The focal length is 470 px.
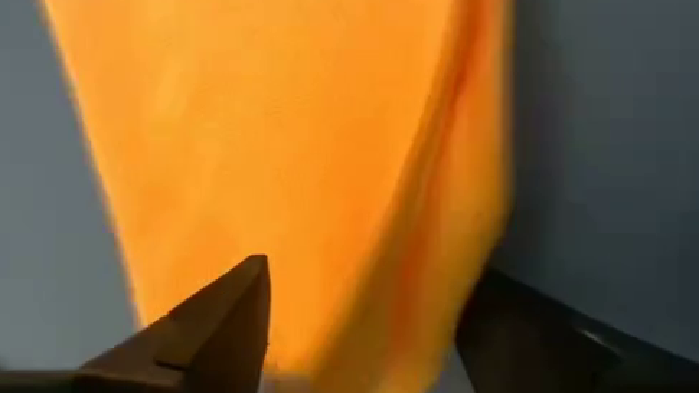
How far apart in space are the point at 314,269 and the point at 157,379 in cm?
6.4

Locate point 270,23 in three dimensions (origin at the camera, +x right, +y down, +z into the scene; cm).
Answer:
(-1.9, -4.2, 11.1)

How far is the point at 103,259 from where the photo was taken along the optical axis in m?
0.19

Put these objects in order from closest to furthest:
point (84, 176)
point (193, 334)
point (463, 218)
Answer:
point (193, 334) → point (463, 218) → point (84, 176)

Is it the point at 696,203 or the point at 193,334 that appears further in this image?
the point at 696,203

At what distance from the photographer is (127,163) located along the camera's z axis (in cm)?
14.5

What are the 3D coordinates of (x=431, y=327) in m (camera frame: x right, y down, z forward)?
(0.017, 0.027, 0.097)

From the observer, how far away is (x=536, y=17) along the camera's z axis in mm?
97

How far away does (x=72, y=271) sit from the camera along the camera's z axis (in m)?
0.20

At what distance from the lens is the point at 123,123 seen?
0.14 meters

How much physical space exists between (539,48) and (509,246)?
4.4 centimetres

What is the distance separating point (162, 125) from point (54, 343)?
0.524 feet

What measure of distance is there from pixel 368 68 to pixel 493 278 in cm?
5.1

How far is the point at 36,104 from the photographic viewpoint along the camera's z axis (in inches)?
7.10

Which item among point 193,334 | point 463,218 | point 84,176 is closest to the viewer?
point 193,334

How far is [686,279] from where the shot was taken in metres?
0.10

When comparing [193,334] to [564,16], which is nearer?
[193,334]

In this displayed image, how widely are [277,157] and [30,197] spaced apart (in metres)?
0.15

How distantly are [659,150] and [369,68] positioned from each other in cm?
5.9

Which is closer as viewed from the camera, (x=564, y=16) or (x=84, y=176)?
(x=564, y=16)

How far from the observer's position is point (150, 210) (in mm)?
144

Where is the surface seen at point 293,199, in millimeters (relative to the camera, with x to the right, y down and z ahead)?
(-14, 1, 117)

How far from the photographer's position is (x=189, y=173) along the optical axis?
0.13 metres
